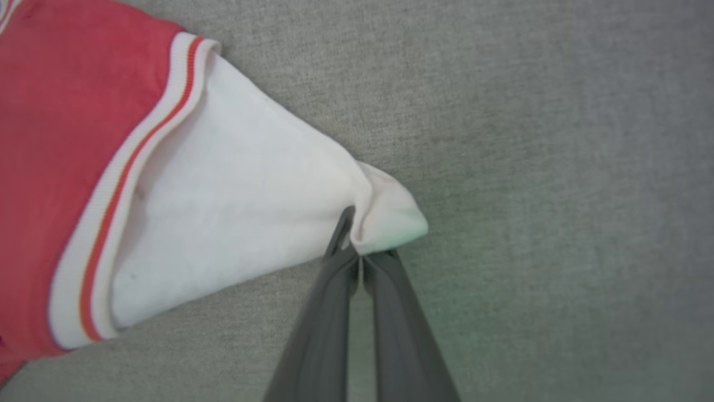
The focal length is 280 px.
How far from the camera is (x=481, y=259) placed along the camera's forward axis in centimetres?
10.1

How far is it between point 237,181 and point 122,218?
0.047m

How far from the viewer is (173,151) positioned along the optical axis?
105 millimetres

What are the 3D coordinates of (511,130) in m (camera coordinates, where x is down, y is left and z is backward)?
(-0.024, -0.057, -0.098)

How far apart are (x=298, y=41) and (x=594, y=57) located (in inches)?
4.37

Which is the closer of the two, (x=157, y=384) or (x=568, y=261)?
(x=568, y=261)

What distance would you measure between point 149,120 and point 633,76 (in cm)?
18.2

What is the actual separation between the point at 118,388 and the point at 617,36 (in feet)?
0.857

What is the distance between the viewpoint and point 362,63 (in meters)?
0.104

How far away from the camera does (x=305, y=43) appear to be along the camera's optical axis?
107 mm

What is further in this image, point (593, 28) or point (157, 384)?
point (157, 384)

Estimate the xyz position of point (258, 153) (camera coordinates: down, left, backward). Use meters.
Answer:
(-0.017, 0.037, -0.104)

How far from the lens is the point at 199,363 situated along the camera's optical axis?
116 millimetres

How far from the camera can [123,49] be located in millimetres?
106

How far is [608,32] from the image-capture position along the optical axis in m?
0.095

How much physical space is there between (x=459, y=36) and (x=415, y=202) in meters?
0.065

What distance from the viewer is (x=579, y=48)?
9.6cm

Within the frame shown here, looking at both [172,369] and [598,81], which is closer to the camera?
[598,81]

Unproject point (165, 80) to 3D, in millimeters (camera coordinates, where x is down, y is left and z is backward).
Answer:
(-45, 74, -104)

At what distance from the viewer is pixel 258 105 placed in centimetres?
10.4

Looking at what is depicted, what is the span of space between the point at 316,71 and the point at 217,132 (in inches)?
1.78
